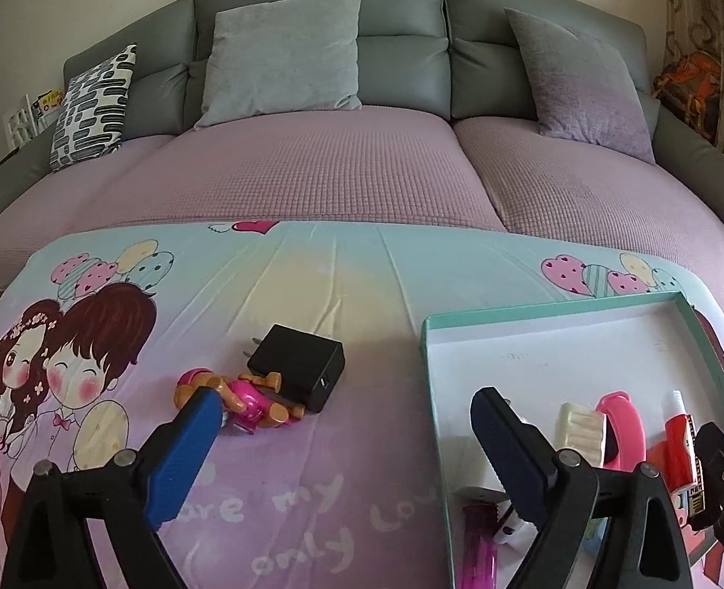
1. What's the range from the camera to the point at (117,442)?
17.0 centimeters.
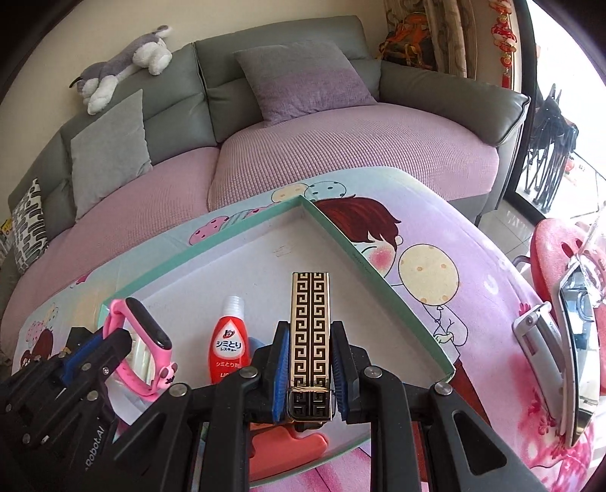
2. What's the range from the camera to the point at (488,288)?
17.0 centimeters.
